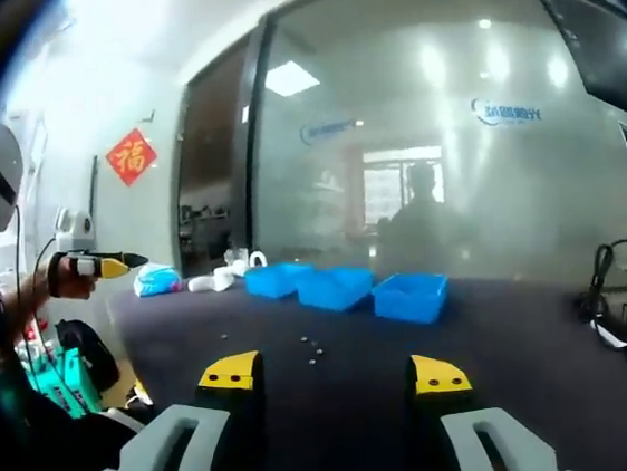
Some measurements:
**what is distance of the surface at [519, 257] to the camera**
0.492 m, roughly.

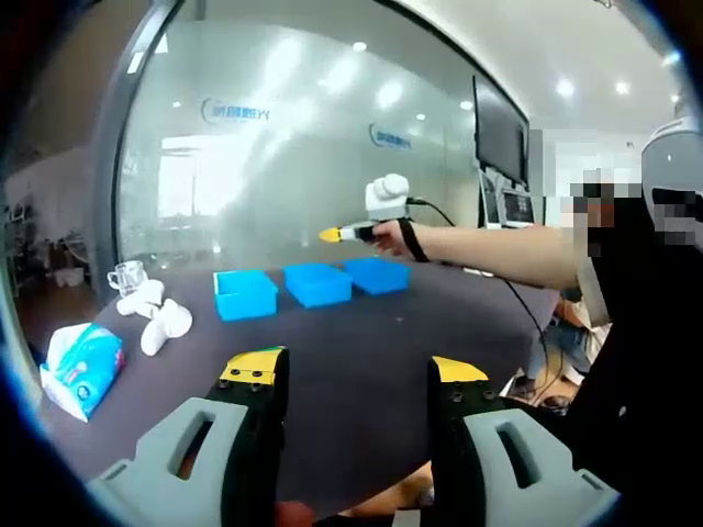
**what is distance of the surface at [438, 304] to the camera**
0.487 m, roughly.

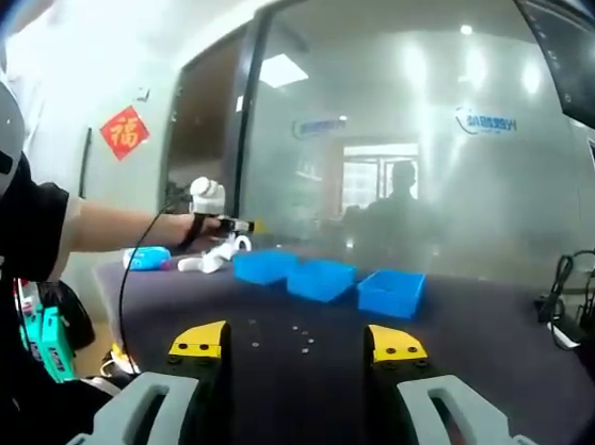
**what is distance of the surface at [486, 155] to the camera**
0.510 m, roughly.

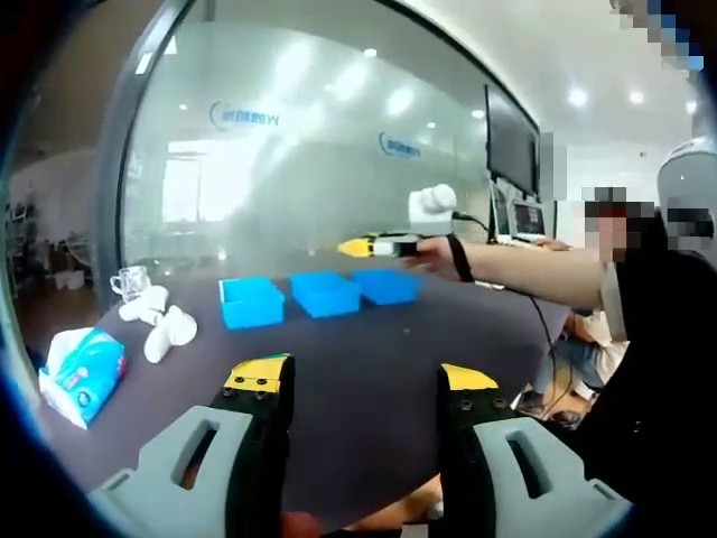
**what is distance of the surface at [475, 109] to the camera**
1.227 m, roughly.

